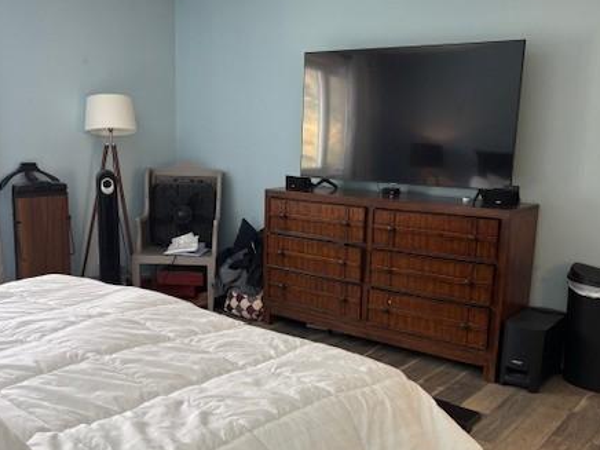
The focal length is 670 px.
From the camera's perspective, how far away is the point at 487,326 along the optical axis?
11.9 feet

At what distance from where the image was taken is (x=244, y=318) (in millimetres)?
4642

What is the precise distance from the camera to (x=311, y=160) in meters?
4.48

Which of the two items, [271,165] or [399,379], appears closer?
[399,379]

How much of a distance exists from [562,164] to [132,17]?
3266mm

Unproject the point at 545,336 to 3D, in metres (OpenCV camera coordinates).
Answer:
(1.27, 0.58, 3.47)

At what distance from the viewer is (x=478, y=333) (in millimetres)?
3638

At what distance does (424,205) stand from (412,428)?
209 cm

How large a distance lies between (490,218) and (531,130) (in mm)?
679

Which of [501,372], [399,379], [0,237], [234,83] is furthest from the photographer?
[234,83]

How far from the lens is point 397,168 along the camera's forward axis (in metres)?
4.11

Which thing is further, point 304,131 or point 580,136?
point 304,131

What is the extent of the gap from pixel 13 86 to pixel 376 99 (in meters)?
2.38

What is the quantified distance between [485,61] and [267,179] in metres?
1.91

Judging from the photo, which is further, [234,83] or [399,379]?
[234,83]

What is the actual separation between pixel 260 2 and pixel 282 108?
78 centimetres

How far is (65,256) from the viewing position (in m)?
4.51

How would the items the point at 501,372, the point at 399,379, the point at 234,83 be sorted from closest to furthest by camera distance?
the point at 399,379
the point at 501,372
the point at 234,83

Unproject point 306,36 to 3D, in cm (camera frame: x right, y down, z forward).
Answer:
(4, -131, 472)

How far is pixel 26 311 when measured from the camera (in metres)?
2.35

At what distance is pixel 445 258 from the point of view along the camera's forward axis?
3692 mm

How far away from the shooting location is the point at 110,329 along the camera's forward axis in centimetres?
213

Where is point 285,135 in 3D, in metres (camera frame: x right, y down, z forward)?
(-0.11, -0.65, 4.93)
